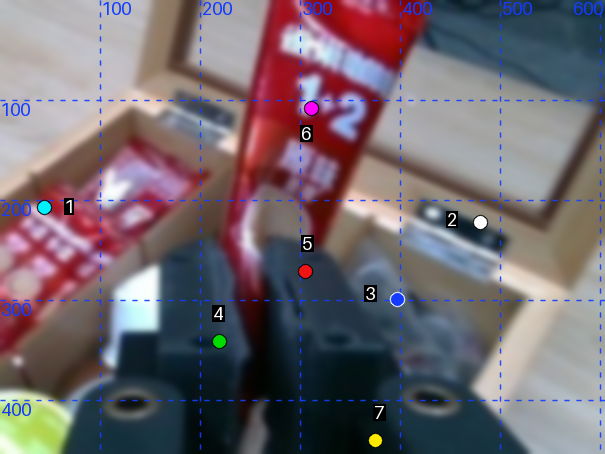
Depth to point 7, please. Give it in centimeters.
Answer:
Estimated at 7.1 cm.
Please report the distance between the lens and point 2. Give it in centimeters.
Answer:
Around 28.3 cm.
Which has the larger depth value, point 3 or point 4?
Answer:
Probably point 3.
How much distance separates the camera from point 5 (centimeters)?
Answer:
Close to 9.3 cm.
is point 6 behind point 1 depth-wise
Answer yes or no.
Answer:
no
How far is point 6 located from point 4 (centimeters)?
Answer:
I'd say 4.3 cm.
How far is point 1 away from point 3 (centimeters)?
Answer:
Around 16.2 cm, point to point.
